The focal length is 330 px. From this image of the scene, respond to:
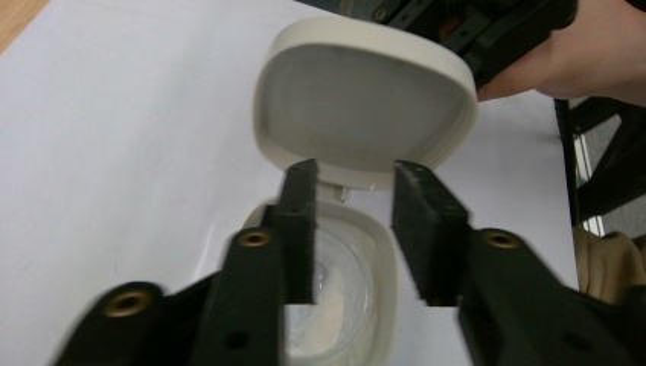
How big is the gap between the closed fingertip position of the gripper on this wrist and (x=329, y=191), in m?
0.048

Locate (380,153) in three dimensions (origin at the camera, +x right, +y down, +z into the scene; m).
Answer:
(0.024, -0.013, 0.141)

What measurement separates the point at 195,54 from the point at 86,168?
0.435ft

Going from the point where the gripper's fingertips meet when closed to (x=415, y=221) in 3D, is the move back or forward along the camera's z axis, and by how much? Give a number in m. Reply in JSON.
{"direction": "back", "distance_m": 0.021}

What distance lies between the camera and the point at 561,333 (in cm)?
5.0

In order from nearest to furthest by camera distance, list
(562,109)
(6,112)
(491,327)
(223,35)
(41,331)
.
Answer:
(491,327), (41,331), (6,112), (223,35), (562,109)

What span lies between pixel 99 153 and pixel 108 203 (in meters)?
0.042

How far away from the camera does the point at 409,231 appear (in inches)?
3.73

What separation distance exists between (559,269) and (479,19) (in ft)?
0.787

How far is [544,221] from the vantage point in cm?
29.9

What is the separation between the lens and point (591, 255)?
0.336 metres

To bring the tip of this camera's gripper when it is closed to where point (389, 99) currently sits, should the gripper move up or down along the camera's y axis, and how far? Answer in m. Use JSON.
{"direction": "up", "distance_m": 0.030}

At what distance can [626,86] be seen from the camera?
0.198 meters

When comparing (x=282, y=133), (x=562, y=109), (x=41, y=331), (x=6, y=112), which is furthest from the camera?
(x=562, y=109)

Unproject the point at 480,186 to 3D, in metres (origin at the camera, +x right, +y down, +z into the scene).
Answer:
(0.143, 0.003, 0.299)

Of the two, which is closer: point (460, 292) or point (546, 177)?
point (460, 292)

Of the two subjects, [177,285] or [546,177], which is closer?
[177,285]

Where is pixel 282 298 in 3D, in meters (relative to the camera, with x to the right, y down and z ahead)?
(-0.007, 0.021, 0.060)

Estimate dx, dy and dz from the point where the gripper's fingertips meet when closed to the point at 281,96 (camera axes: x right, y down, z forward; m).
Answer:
(-0.025, -0.033, 0.007)

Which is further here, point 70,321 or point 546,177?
point 546,177

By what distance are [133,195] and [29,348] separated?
104 mm

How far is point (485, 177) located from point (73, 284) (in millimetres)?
330

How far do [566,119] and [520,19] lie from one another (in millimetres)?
284

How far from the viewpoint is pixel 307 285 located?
0.082 metres

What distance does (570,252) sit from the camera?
0.292 meters

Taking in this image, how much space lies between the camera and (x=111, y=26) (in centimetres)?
28.8

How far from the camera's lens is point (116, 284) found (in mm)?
212
